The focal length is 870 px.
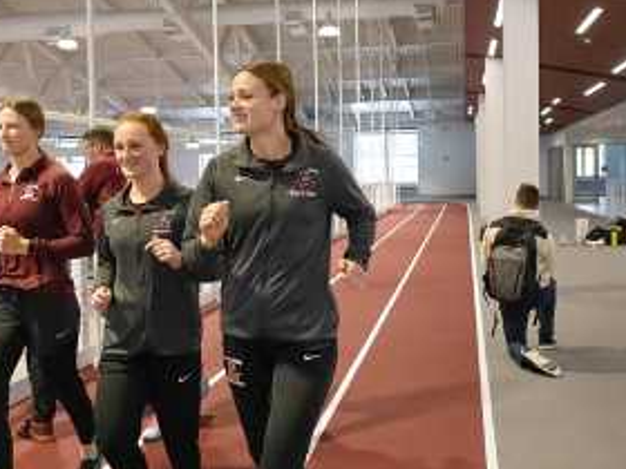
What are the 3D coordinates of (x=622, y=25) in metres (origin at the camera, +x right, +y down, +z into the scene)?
(5.78, -3.91, 16.55)

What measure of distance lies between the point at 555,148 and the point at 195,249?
2129 inches

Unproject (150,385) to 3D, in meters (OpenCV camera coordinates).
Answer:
(-0.62, 0.58, 3.30)

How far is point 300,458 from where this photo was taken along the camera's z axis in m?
2.58

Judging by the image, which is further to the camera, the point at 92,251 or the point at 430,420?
the point at 430,420

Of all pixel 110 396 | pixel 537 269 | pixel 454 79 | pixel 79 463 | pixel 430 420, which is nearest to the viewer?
pixel 110 396

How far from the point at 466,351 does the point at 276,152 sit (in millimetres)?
4910

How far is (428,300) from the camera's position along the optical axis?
34.1 ft

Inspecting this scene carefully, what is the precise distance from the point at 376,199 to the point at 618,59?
9.12 metres

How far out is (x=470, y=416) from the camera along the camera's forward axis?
534 centimetres

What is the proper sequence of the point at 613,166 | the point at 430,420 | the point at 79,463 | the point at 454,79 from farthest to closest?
the point at 613,166 > the point at 454,79 > the point at 430,420 > the point at 79,463

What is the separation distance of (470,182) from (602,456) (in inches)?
1922

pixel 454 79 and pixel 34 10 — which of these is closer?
pixel 34 10

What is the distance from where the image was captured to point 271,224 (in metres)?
2.65

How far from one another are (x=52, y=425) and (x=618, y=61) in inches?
748

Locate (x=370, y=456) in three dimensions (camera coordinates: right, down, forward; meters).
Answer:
(0.29, 1.17, 4.58)

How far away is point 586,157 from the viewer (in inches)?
2295

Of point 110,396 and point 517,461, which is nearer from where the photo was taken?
point 110,396

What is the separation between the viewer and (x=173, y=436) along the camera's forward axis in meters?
3.39

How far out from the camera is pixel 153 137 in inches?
131

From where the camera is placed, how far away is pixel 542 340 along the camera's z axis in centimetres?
727

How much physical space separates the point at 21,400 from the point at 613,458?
3.58 metres

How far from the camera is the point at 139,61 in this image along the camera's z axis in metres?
31.6
